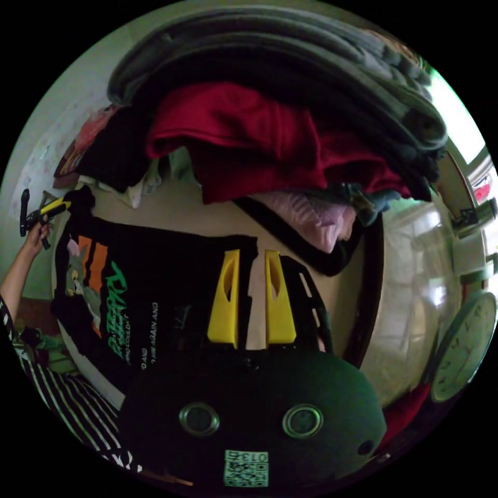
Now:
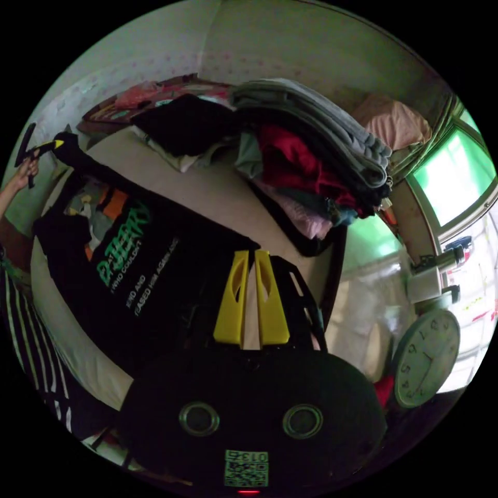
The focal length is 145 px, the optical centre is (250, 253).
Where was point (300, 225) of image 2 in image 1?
[309, 234]
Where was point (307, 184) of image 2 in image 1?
[294, 180]
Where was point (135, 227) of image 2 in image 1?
[117, 299]
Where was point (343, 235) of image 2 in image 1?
[378, 222]
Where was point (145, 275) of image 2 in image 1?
[144, 347]
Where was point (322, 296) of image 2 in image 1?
[356, 322]
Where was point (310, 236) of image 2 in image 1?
[329, 249]
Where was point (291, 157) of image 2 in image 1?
[225, 136]
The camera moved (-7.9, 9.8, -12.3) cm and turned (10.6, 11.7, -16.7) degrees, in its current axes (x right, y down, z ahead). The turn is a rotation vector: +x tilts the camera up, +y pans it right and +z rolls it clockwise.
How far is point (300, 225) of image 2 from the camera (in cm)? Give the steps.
Match in image 1: (309, 234)
Lens distortion: small
With the camera's turn undone = (309, 234) rotated by (-10.6, -11.7, 16.7) degrees = (276, 274)
Shift in y = 274 - 225 = 49 px
Pixels from centre = 274 - 253 = 21 px
Depth = (focal length × move down - pixels from centre × move ahead) / shift = (145 × 9.8 - 21 × (-12.3)) / 49 = (1421 - (-258.3)) / 49 = 1679.3 / 49 = 34.3 cm
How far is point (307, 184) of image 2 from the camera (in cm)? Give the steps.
Match in image 1: (294, 180)
Lens distortion: too large to triangulate
Estimated depth ≈ 23.4 cm
